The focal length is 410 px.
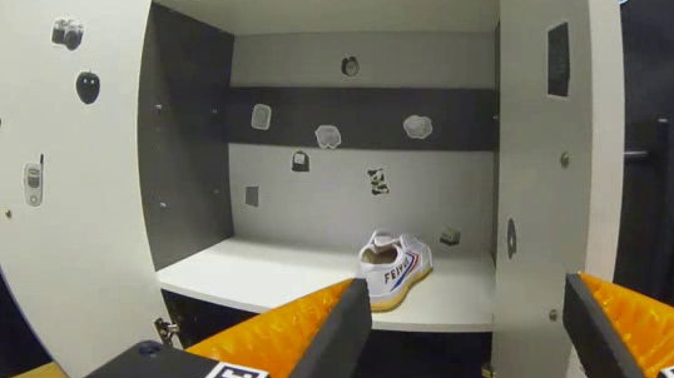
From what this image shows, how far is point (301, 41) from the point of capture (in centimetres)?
70.8

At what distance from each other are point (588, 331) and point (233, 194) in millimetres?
755

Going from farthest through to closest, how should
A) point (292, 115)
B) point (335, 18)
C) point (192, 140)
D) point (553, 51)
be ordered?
point (292, 115) → point (192, 140) → point (335, 18) → point (553, 51)

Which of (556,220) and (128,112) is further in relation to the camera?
(128,112)

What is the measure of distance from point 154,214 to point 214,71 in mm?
310

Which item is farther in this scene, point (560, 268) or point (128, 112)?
point (128, 112)

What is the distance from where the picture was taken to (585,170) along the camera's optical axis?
0.472 ft

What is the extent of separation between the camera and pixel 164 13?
0.503m

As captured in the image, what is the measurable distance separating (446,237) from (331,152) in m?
0.268

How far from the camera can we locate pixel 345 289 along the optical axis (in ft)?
0.503

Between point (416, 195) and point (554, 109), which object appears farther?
point (416, 195)

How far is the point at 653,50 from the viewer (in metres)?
0.733

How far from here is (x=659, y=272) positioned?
0.862 m

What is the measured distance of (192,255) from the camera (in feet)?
2.205

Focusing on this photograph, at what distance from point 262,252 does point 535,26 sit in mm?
628

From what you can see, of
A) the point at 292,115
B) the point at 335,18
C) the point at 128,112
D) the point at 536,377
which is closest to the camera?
the point at 536,377

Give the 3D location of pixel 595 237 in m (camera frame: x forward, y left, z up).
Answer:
(0.142, -0.103, -0.028)

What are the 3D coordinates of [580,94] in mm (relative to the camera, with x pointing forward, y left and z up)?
(144, -103, 43)

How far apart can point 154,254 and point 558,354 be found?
0.551 metres

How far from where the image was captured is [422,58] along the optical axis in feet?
2.138

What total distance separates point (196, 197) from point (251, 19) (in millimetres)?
348

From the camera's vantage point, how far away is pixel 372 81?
2.245 ft

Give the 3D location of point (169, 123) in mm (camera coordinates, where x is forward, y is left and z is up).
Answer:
(585, 266, 97)
